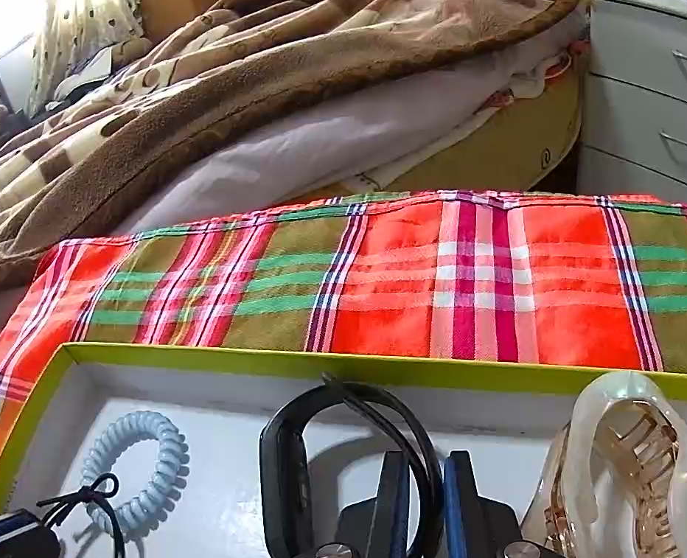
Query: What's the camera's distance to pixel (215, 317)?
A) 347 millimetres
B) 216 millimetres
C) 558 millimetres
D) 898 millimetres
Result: B)
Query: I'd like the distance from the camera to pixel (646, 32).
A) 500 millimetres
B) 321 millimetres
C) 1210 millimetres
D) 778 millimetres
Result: A)
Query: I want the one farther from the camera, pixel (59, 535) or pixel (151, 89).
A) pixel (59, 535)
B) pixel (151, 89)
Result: B)
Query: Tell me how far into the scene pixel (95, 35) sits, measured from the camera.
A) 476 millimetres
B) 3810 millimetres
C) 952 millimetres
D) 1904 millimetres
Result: D)
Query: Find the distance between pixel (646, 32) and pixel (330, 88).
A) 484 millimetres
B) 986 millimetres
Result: A)
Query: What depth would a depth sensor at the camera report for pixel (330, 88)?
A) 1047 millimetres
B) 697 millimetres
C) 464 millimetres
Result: C)
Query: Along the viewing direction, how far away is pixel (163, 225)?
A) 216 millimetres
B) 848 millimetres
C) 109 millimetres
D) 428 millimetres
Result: D)
